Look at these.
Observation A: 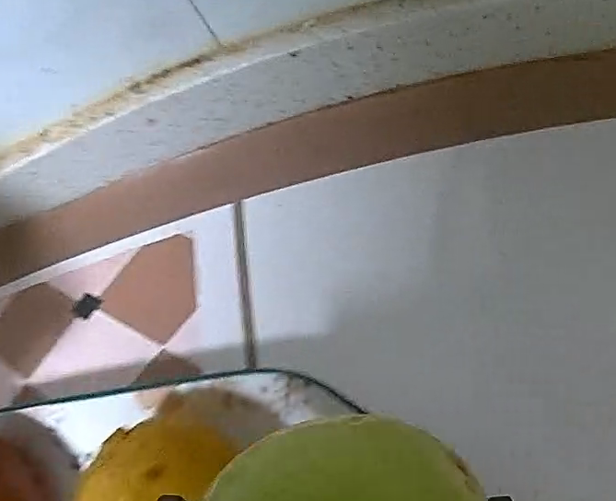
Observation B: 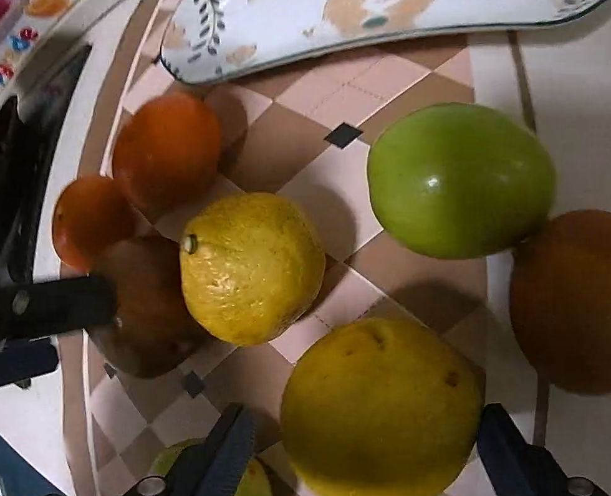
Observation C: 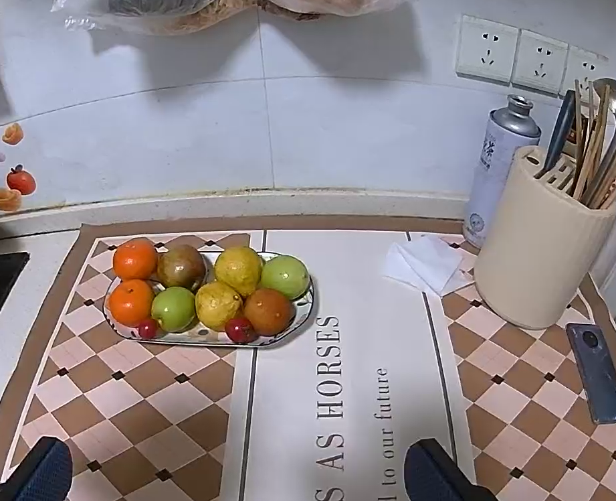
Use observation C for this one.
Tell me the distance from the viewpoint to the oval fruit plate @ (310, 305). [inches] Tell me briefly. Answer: Depth: 19.9 inches.
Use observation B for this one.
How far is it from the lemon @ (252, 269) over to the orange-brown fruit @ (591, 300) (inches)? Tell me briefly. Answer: It comes to 3.8 inches.
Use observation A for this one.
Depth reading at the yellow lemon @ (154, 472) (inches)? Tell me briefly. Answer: It's 6.0 inches away.
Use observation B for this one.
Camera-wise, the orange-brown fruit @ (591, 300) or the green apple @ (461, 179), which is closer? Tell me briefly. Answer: The orange-brown fruit, I think.
